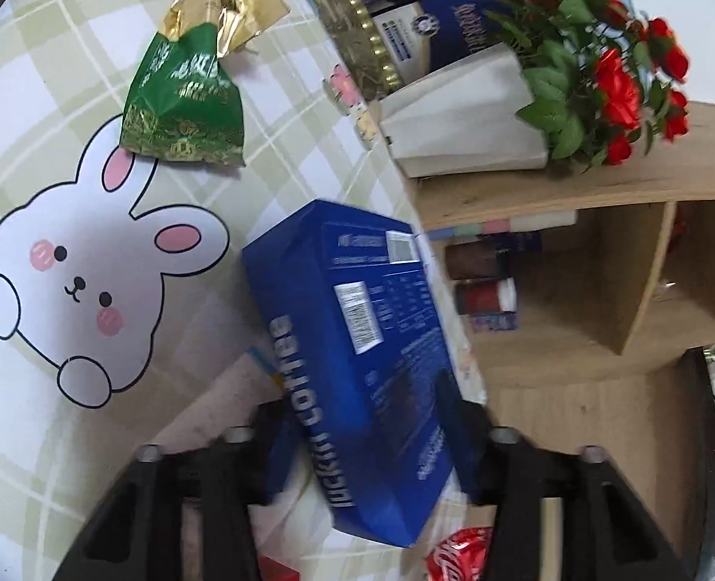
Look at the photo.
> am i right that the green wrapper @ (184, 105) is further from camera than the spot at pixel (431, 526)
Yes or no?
no
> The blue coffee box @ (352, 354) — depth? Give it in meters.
approximately 0.112 meters
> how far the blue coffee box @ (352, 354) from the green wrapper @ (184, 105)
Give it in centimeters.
approximately 11.2 centimeters
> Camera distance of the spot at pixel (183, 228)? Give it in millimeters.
approximately 106 millimeters
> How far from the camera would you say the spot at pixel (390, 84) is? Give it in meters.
approximately 0.414 meters
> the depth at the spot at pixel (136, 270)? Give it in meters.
approximately 0.087 meters
